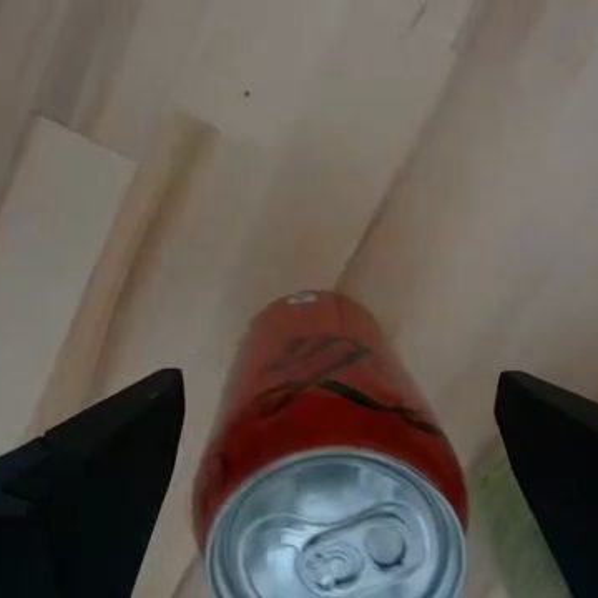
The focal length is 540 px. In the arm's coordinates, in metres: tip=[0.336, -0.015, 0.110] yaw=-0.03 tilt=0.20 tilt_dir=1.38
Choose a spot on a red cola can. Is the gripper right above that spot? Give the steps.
Red cola can: pixel (328, 434)
Spot straight below the gripper: (344, 390)
Offset right in the picture ~ -0.005 m
Offset up in the picture ~ -0.005 m
Picture right, in the arm's axes = (cos(yaw), sin(yaw)) = (cos(-0.03), sin(-0.03)) = (1.000, -0.030)
Picture up, in the arm's axes = (-sin(yaw), cos(yaw)) = (0.030, 1.000)
Move = offset right * picture right + offset up * picture up = -0.005 * (1.000, -0.030) + (-0.005) * (0.030, 1.000) = (-0.005, -0.005) m
New position = tip + move = (0.336, -0.015) + (-0.005, -0.005) = (0.331, -0.020) m
Length of the move = sqrt((-0.005)**2 + (-0.005)**2) = 0.007 m
Lined up (within 0.02 m)? 0.007 < 0.02, so yes
